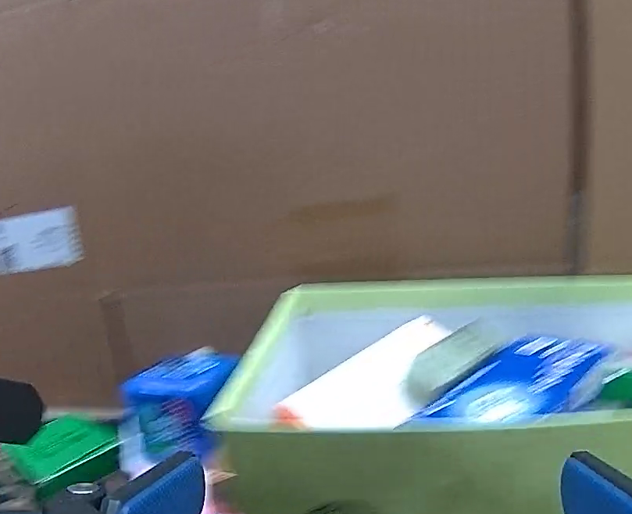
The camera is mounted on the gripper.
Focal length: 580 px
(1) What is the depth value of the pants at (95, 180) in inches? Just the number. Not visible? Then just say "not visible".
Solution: not visible
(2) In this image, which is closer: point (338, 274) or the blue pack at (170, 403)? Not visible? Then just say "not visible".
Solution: blue pack at (170, 403)
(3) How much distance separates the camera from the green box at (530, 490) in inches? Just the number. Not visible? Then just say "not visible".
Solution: 7.7
